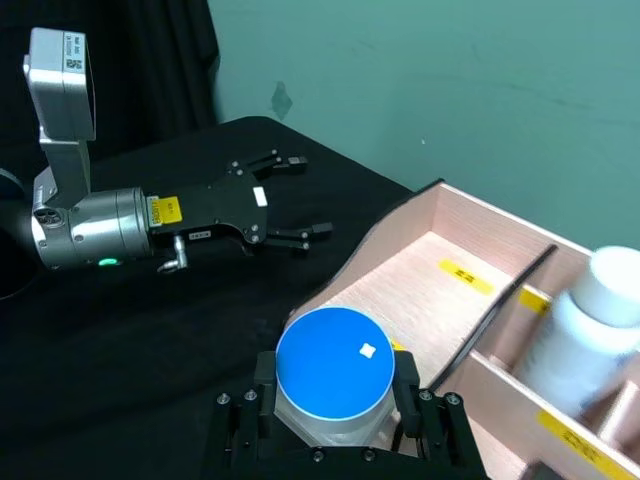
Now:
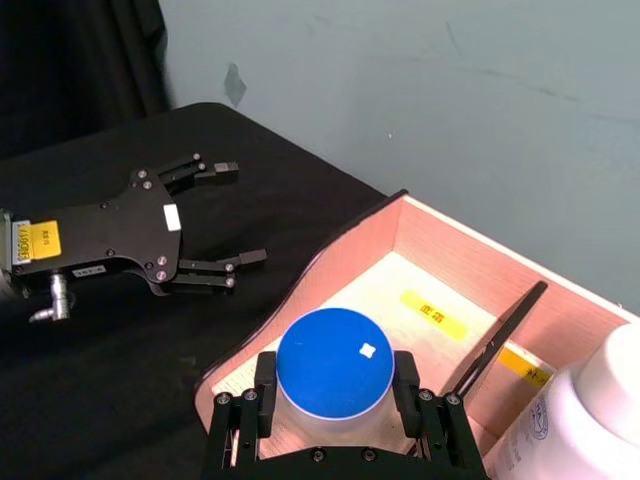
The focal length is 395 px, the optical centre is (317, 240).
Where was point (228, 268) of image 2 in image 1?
[304, 235]
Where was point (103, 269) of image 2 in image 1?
[209, 234]
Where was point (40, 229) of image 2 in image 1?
[166, 202]
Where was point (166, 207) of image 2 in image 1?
[255, 189]
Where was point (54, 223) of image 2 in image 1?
[175, 198]
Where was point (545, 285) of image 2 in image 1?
[556, 247]
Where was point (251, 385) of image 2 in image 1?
hidden
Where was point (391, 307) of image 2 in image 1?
[431, 271]
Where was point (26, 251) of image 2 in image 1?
[158, 217]
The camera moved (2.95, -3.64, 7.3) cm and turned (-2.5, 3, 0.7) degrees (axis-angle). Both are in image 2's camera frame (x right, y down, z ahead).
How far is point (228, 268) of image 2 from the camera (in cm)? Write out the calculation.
Match in image 1: (304, 235)
Lens distortion: small
Corrected for the turn = (304, 235) rotated by (2.5, -3, -0.7) degrees = (283, 218)
Shift in x = 283 − 228 = 55 px
Pixels from centre = 283 − 317 = -34 px
Depth = (focal length × move right − pixels from centre × move ahead) / shift = (395 × 2.95 − (-34) × 7.3) / 55 = (1165.25 − (-248.2)) / 55 = 1413.45 / 55 = 25.7 cm
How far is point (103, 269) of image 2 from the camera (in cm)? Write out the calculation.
Match in image 1: (209, 234)
Lens distortion: small
Corrected for the turn = (209, 234) rotated by (2.5, -3, -0.7) degrees = (186, 218)
Shift in x = 186 − 103 = 83 px
Pixels from centre = 186 − 317 = -131 px
Depth = (focal length × move right − pixels from centre × move ahead) / shift = (395 × 2.95 − (-131) × 7.3) / 83 = (1165.25 − (-956.3)) / 83 = 2121.55 / 83 = 25.6 cm
